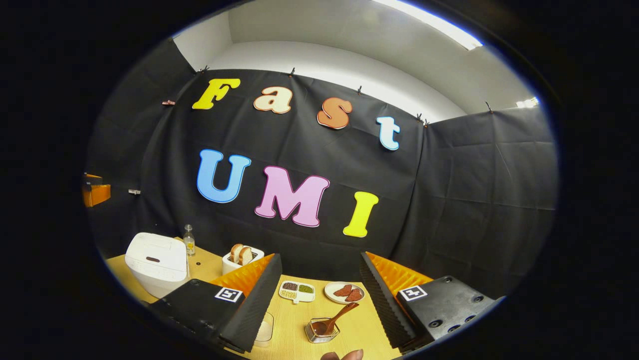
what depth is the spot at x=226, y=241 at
Approximately 75.0cm.
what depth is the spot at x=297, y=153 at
Approximately 84.8cm.
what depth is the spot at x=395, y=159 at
Approximately 96.3cm.
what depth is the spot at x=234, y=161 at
Approximately 77.9cm.
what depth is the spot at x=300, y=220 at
Approximately 82.6cm.
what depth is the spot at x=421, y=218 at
Approximately 85.3cm.
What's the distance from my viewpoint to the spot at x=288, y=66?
Approximately 89.2cm.
